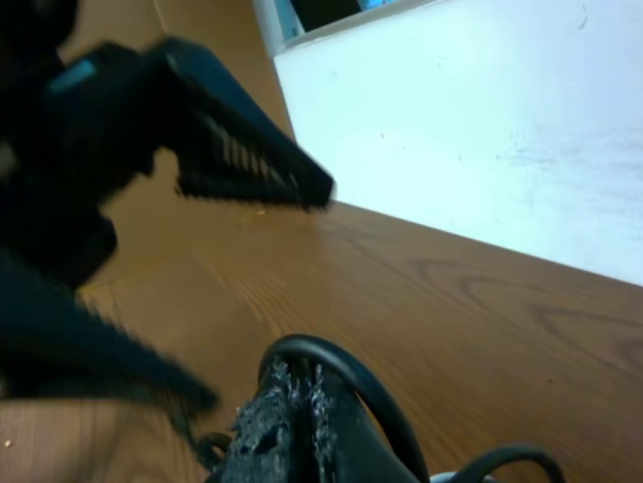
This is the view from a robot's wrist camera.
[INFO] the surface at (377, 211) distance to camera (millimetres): 916
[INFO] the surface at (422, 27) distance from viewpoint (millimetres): 629
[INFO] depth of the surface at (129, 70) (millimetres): 148
